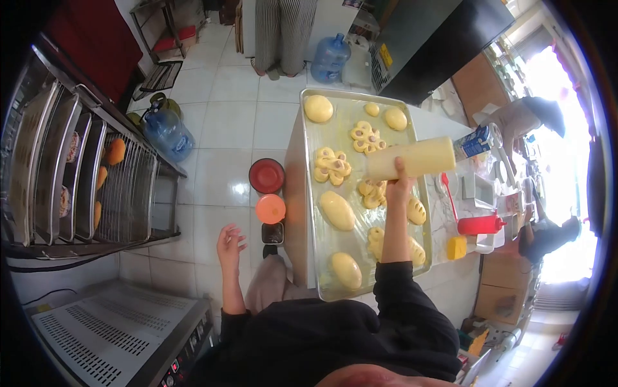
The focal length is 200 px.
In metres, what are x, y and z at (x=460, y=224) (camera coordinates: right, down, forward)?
(0.632, 0.144, 0.590)

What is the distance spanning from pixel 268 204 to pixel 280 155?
48.7 cm

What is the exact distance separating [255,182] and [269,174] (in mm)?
93

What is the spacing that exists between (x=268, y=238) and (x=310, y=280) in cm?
71.0

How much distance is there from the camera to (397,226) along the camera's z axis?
15.11 inches

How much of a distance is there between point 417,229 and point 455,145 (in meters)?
0.398

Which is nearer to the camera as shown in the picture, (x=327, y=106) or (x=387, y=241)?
(x=387, y=241)

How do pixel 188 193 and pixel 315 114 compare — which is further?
pixel 188 193

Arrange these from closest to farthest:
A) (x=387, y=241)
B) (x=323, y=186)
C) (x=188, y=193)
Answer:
(x=387, y=241)
(x=323, y=186)
(x=188, y=193)

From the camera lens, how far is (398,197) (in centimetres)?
37.5

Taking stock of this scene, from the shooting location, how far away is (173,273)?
1048 mm

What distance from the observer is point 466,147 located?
0.542 meters

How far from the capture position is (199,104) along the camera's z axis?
1.265 metres

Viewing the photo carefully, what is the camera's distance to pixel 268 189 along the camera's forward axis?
3.824 ft

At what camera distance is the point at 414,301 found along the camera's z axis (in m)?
0.268

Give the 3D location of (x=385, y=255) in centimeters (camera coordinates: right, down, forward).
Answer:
(19.2, 15.3, 40.6)

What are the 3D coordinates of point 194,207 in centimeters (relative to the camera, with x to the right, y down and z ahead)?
(-71.2, 13.0, 117.3)

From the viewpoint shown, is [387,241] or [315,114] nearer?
[387,241]

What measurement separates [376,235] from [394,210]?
148 mm

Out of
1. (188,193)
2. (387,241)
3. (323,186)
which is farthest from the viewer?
(188,193)

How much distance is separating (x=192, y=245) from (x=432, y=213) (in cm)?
131.5

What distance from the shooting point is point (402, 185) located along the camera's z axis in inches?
14.28

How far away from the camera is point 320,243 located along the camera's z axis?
48.3cm
